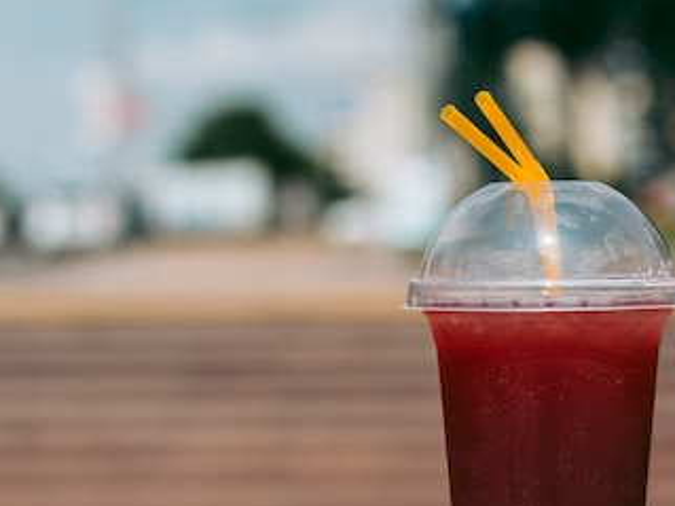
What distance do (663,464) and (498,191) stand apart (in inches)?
250

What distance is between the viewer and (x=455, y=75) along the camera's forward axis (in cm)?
2957

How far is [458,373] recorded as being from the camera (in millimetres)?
2979

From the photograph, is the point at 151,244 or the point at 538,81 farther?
the point at 538,81

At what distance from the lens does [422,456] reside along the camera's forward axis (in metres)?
9.26

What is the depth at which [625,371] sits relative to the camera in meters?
2.94

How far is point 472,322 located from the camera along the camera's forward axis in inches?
115

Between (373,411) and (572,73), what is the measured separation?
97.6 ft

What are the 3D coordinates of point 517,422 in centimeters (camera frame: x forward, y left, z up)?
(292, -29, -28)

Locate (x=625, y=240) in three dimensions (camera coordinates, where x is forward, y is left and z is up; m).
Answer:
(2.92, -0.47, 0.02)

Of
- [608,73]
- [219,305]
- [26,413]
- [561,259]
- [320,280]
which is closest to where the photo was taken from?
[561,259]

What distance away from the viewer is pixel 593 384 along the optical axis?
2918 mm

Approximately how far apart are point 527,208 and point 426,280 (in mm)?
205

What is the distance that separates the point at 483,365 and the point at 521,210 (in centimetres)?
26

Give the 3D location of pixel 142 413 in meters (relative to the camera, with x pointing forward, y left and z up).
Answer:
(9.90, 1.09, -0.90)

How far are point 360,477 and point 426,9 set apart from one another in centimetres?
1768

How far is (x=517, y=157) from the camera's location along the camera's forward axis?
294cm

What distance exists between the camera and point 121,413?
9.91 m

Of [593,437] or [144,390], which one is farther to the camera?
[144,390]

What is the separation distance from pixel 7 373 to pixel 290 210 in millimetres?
64494

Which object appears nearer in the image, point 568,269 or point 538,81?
point 568,269

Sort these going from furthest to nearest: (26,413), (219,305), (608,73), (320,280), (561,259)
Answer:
(608,73), (320,280), (219,305), (26,413), (561,259)

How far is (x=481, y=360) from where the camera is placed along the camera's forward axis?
116 inches
